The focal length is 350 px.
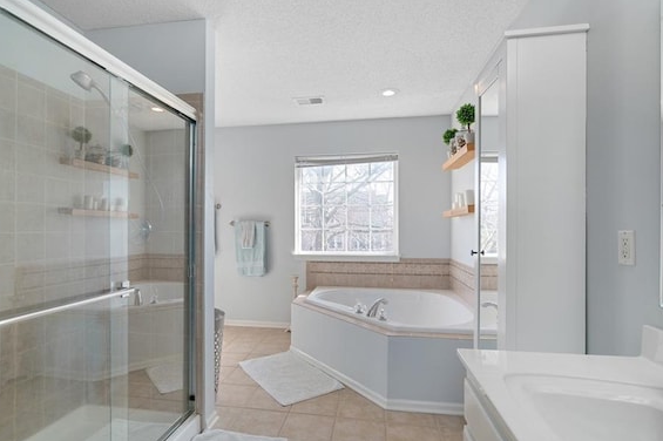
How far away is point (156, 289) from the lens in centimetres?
182

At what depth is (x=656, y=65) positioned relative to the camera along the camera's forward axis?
1.06 m

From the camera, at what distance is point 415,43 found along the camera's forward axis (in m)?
2.33

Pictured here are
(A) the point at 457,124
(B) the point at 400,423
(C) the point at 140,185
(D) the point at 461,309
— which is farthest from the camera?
(A) the point at 457,124

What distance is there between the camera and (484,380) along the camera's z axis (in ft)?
2.70

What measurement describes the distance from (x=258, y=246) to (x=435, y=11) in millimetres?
2898

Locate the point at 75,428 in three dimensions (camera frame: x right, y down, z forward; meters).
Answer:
(-1.15, 0.94, 1.52)

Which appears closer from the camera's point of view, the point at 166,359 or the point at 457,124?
the point at 166,359

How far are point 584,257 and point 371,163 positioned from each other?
280 cm

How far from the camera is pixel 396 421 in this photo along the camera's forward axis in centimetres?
215

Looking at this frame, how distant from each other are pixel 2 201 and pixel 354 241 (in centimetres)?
317

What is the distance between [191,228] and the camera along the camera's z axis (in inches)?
79.4

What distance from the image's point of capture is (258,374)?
278 cm

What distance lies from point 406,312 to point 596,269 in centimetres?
239

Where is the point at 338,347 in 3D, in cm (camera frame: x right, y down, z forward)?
(5, 100, 274)

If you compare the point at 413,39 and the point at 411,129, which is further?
the point at 411,129

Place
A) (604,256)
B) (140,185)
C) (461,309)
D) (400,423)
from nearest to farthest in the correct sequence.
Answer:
(604,256) → (140,185) → (400,423) → (461,309)

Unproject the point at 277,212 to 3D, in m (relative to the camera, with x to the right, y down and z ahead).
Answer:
(-0.64, -0.09, 4.12)

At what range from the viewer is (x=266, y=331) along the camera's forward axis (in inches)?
156

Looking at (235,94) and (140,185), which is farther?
(235,94)

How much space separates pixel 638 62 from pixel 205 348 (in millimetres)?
2263

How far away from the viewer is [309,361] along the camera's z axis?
9.95ft

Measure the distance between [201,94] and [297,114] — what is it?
177cm
